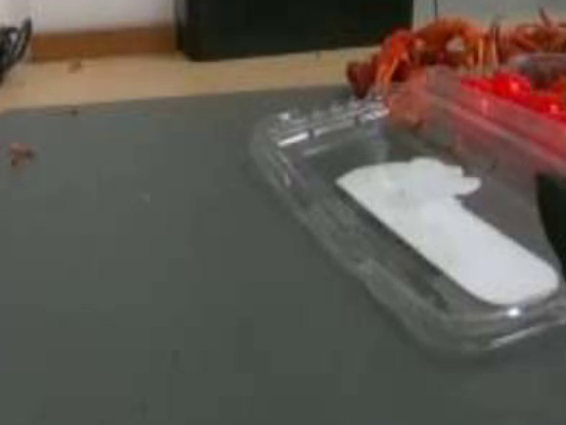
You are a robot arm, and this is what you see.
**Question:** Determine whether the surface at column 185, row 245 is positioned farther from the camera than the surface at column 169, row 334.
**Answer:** yes

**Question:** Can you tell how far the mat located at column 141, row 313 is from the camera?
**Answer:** 0.262m

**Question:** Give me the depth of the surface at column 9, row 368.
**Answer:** 0.230m

